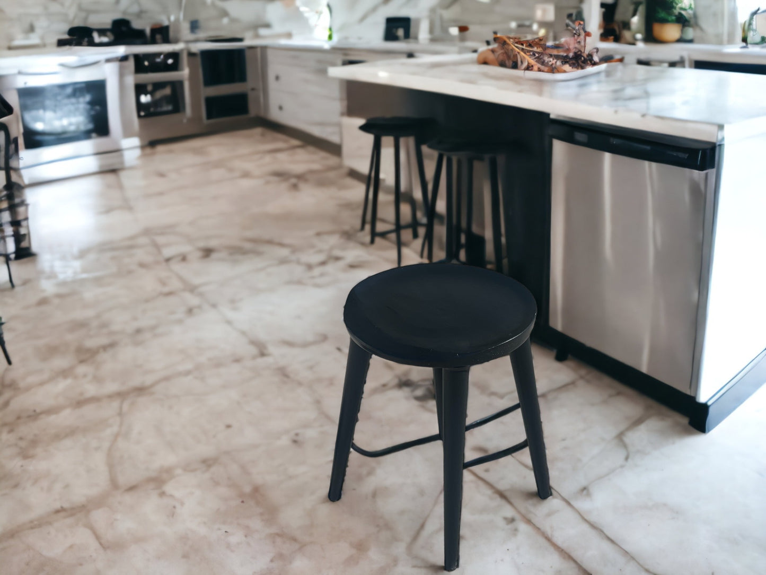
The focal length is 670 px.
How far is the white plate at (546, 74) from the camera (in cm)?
246.5
